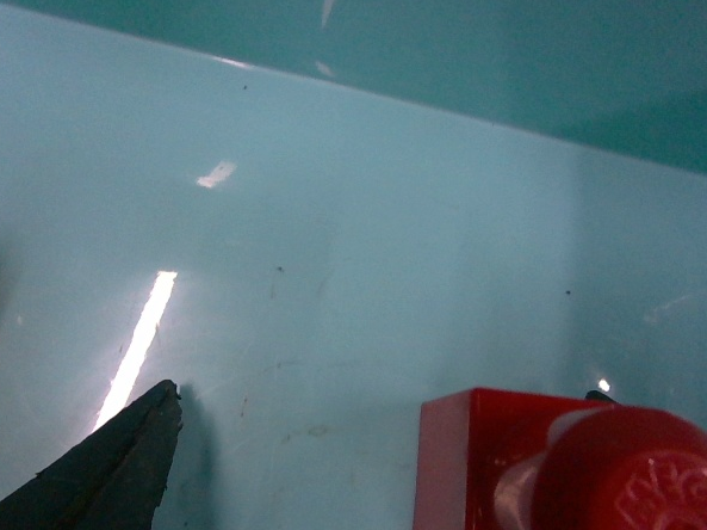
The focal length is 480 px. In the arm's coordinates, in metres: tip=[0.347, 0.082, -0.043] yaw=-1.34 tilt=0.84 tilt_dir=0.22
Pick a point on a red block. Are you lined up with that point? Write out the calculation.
Red block: pixel (564, 485)
Going straight down, the gripper lands at: (373, 403)
Gap right in the picture: about 0.019 m
Gap up in the picture: about -0.014 m
Picture right, in the arm's axes = (cos(yaw), sin(yaw)) = (cos(-1.34), sin(-1.34)) = (0.229, -0.973)
Picture up, in the arm's axes = (-sin(yaw), cos(yaw)) = (0.973, 0.229)
Move = gap right * picture right + gap up * picture up = 0.019 * (0.229, -0.973) + (-0.014) * (0.973, 0.229) = (-0.009, -0.022) m
Target = tip + move = (0.347, 0.082) + (-0.009, -0.022) = (0.338, 0.060) m
Length of the move = sqrt((-0.009)^2 + (-0.022)^2) = 0.024 m
Lined up (within 0.02 m)? 0.024 >= 0.02, so no
